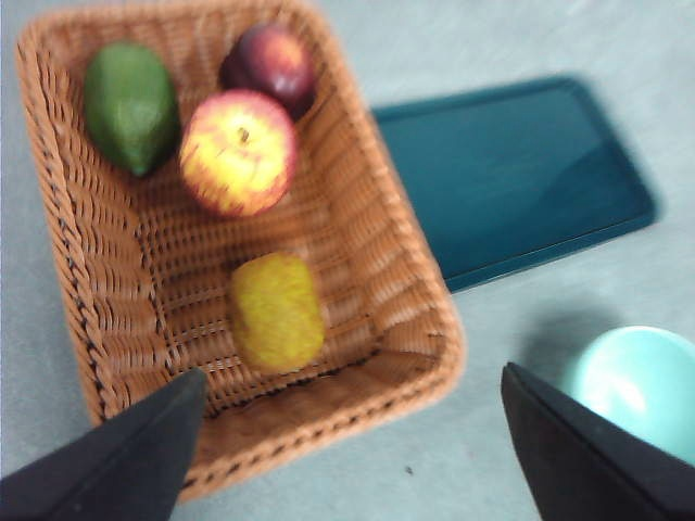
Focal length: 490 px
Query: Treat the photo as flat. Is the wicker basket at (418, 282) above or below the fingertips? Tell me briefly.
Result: The wicker basket at (418, 282) appears above the fingertips in the photo.
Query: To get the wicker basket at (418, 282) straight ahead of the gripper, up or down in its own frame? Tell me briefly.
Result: Move the gripper down.
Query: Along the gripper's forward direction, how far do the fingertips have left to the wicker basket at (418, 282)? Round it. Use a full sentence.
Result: Counting only the direction the gripper points, the wicker basket at (418, 282) is ahead of the jaw tips by 17cm.
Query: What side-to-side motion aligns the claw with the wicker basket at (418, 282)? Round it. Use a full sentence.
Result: The arm's lateral step to align the jaws with the wicker basket at (418, 282) is 4cm right.
